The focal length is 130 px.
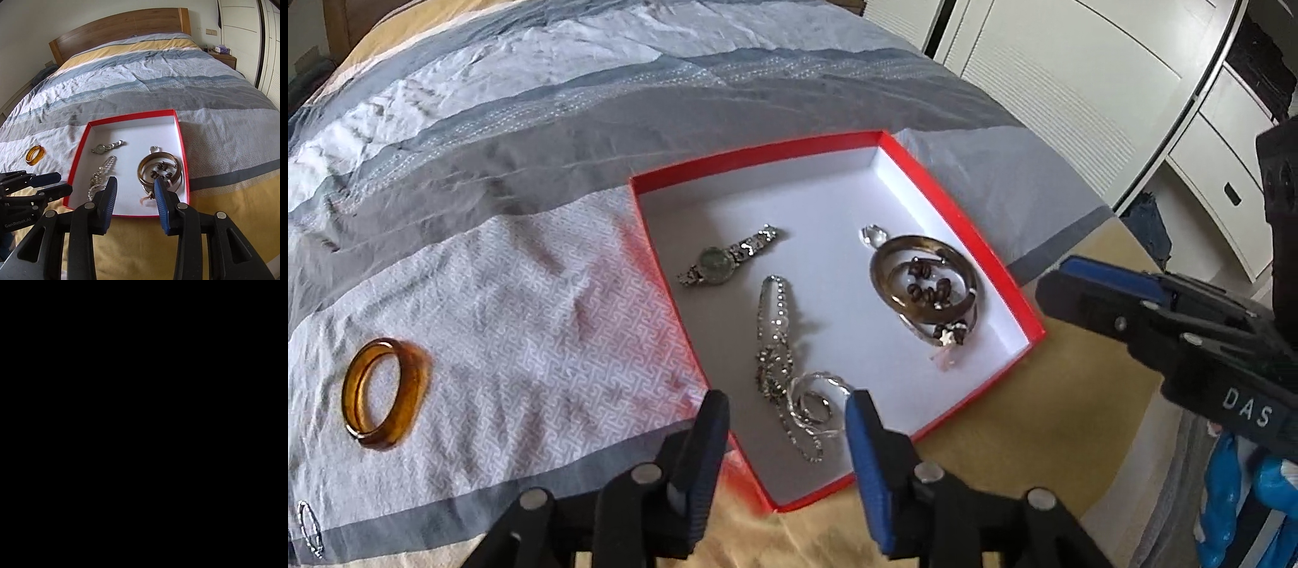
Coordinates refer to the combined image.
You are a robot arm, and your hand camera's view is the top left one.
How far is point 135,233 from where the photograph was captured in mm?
161

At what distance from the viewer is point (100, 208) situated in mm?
72

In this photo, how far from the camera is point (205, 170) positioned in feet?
0.692

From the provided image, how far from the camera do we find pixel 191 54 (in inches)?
30.31

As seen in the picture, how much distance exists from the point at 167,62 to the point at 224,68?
0.321 meters

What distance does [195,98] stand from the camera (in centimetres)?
35.3

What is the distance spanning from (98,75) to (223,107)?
2.182ft

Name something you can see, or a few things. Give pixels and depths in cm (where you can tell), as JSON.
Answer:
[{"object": "silver watch", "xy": [107, 147], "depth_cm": 28.4}, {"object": "red box", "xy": [133, 116], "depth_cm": 28.8}, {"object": "nightstand", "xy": [224, 57], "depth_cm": 108.9}, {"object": "silver chain", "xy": [101, 170]}, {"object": "striped bedspread", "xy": [154, 71], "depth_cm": 56.4}, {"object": "amber bangle", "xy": [35, 155]}]

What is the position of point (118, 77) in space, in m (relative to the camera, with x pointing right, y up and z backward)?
(-0.100, 0.300, -0.582)

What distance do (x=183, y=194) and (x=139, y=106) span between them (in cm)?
26.8

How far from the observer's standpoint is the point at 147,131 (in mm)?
292

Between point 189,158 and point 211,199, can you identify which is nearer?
point 211,199

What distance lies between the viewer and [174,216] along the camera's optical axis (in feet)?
0.226

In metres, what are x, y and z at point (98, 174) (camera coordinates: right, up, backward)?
(-0.080, -0.067, -0.246)

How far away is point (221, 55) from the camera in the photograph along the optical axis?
108.8cm

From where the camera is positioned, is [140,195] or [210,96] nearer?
[140,195]

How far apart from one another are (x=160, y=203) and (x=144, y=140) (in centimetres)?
19.8

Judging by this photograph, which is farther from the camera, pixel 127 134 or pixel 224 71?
pixel 224 71
